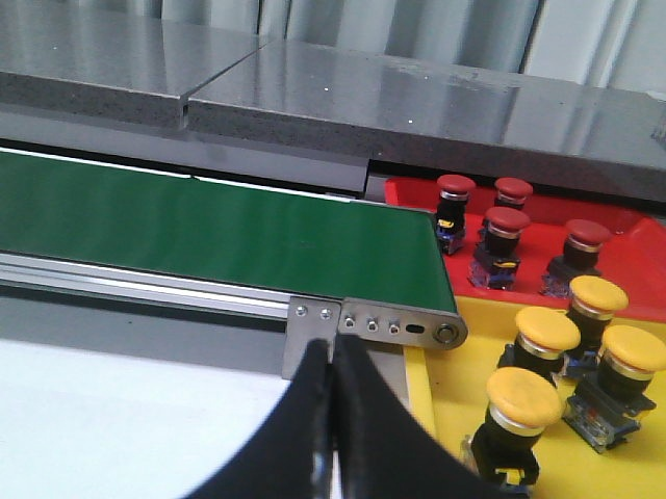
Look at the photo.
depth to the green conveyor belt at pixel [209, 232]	38 centimetres
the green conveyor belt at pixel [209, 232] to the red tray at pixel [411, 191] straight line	32 centimetres
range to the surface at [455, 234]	52 centimetres
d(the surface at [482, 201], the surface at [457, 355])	28 centimetres
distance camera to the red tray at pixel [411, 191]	63 centimetres
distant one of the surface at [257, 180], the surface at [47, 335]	the surface at [257, 180]
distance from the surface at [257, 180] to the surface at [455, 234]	26 centimetres
